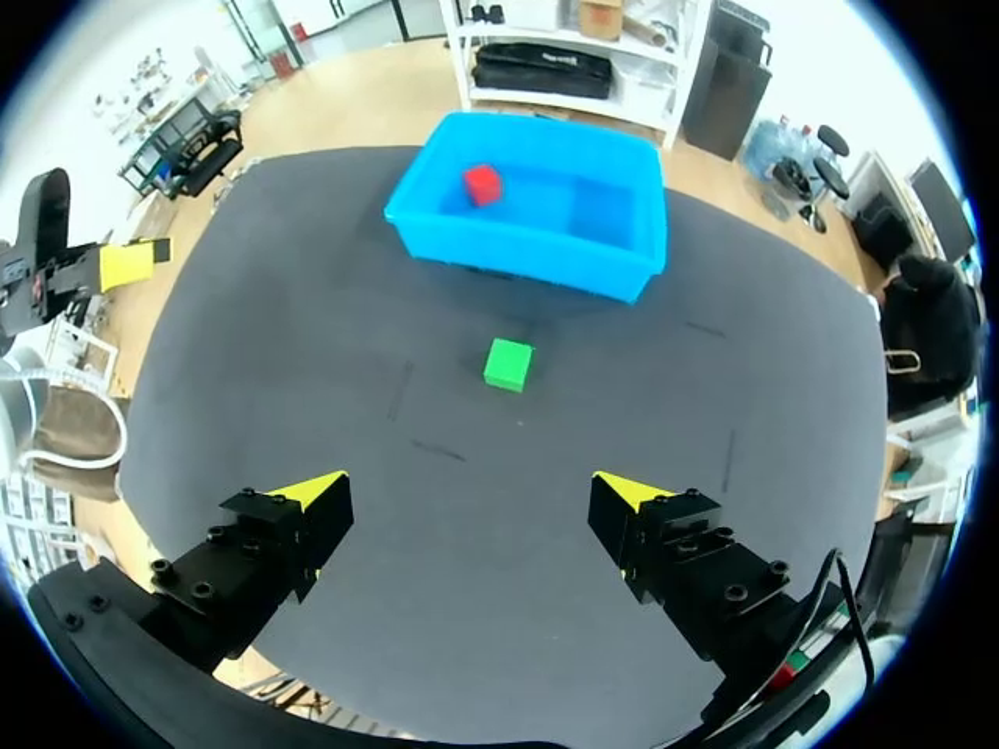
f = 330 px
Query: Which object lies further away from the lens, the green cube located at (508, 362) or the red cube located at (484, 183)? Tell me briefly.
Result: The red cube is the farther one.
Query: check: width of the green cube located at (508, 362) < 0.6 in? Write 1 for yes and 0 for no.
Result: 0
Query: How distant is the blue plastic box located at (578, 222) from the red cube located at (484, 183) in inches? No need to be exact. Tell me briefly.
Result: I'd say 4 in.
